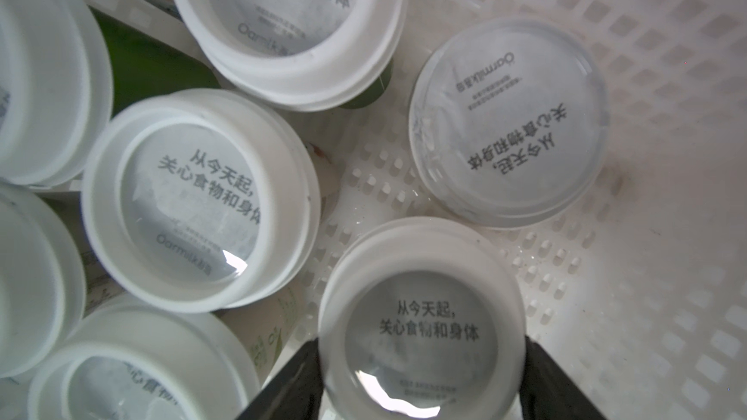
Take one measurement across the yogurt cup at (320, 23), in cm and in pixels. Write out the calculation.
Real span ≈ 6.4 cm
Endpoints: (186, 23), (403, 23)
Span in the image = 403 − 186 = 217 px
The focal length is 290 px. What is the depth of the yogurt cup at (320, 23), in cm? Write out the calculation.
Depth = focal length × real span / span in the image = 290 × 6.4 / 217 = 8.6 cm
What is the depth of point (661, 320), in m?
0.127
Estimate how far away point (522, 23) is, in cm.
10.1
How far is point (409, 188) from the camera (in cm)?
16.7
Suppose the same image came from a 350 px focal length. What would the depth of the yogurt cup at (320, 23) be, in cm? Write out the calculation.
Depth = focal length × real span / span in the image = 350 × 6.4 / 217 = 10.3 cm
